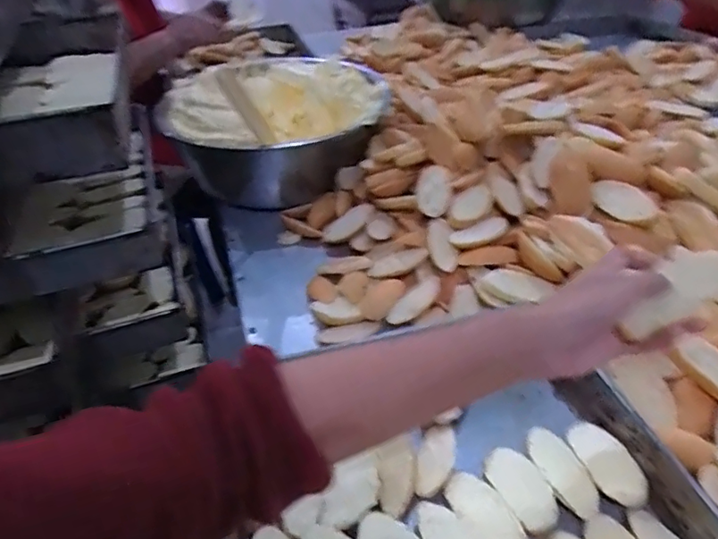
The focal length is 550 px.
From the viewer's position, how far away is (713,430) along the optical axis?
0.48m

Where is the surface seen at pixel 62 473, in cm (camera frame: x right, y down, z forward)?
(-12.7, 8.7, 23.1)

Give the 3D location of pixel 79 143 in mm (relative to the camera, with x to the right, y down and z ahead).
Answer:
(-231, -104, 450)

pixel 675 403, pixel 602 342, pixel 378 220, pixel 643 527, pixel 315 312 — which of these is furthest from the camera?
pixel 378 220

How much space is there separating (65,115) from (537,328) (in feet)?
1.31

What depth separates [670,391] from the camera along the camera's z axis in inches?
20.55

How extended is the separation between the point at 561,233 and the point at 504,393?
0.19 meters

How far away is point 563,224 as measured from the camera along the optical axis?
2.050ft

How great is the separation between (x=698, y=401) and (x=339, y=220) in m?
0.50

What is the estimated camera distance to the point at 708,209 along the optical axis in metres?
0.63

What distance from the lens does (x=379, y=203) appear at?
0.79 meters

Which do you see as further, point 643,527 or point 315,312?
point 315,312

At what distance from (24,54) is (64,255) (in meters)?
0.34

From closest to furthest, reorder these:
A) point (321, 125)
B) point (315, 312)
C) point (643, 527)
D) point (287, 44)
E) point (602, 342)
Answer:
point (602, 342)
point (643, 527)
point (315, 312)
point (321, 125)
point (287, 44)

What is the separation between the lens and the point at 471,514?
1.542ft

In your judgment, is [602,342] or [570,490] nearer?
[602,342]

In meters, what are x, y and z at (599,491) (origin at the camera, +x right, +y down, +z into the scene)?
(0.208, 0.191, 0.476)

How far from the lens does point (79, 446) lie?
0.25 metres

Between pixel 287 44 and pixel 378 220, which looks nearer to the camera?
pixel 378 220

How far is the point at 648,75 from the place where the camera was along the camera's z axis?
1121mm

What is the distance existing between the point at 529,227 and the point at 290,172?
0.37m

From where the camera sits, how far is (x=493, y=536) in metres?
0.45

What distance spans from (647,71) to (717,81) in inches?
4.92
